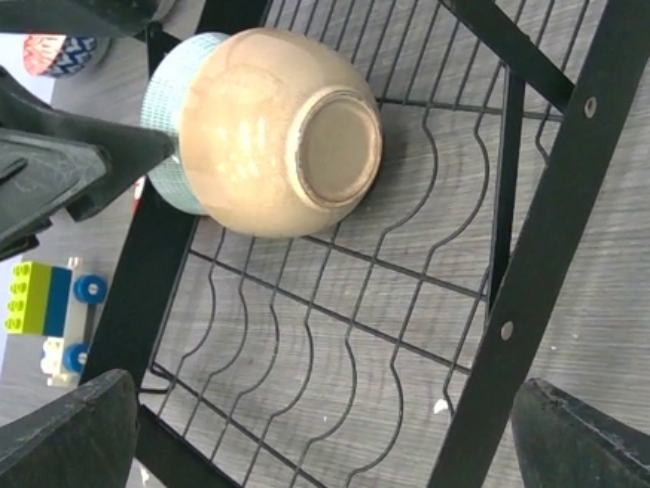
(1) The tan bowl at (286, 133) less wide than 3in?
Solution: no
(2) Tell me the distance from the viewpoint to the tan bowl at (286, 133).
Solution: 305mm
